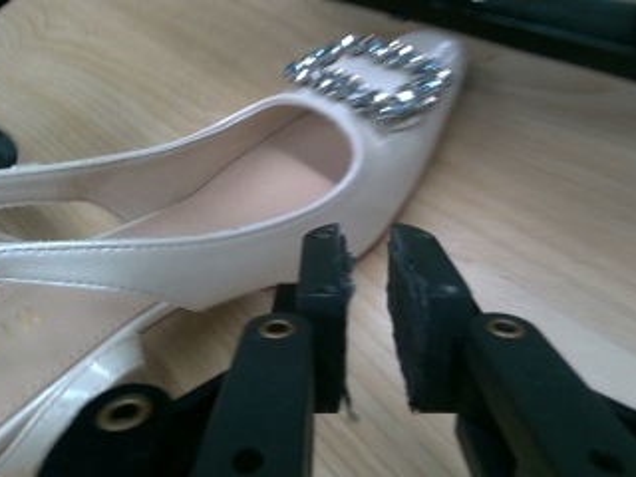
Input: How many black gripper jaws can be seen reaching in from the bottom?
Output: There are two black gripper jaws.
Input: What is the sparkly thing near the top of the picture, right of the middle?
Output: It is a rectangular jewelled buckle decorating the toe of a shoe.
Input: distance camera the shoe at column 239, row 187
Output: 18.4 centimetres.
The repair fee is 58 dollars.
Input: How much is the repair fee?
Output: 58 dollars
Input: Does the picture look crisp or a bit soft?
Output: A bit soft and grainy.
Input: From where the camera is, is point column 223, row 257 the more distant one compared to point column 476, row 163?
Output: No.
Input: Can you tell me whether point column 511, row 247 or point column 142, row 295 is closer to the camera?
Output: Point column 142, row 295.
